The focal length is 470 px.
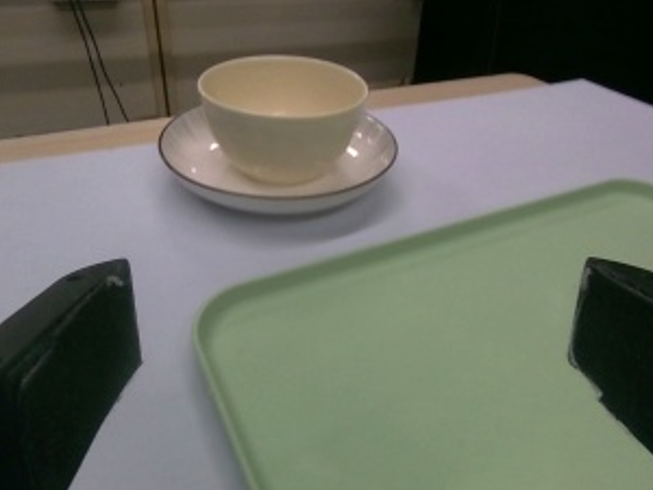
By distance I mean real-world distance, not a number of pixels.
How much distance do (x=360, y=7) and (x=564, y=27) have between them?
0.75 metres

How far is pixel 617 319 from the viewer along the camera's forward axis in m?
0.08

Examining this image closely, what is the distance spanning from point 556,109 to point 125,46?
123.5cm

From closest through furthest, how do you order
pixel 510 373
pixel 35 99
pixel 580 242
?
pixel 510 373
pixel 580 242
pixel 35 99

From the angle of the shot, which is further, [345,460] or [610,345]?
[345,460]

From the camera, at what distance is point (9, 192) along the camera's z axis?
333 mm

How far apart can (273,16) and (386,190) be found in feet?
4.41

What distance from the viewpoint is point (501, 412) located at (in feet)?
0.72

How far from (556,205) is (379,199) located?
0.429ft

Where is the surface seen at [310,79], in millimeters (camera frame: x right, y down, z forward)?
(-14, -134, 383)

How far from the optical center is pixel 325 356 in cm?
23.5

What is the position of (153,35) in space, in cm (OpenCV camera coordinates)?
(-51.2, -61.7, 136.9)

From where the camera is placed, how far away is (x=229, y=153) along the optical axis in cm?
32.9

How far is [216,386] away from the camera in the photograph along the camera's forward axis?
0.664ft

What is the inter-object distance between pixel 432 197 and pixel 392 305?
0.13 meters

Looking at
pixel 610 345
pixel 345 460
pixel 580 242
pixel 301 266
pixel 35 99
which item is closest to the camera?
pixel 610 345

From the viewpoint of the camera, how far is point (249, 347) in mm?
235

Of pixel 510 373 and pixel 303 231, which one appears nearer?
pixel 510 373

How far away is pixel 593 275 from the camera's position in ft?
0.27

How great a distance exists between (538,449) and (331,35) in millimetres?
1638

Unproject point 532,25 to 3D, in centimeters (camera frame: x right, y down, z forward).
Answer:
(48.9, -52.4, 114.5)

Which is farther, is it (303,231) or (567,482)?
(303,231)

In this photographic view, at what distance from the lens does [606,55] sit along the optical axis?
3.393 feet
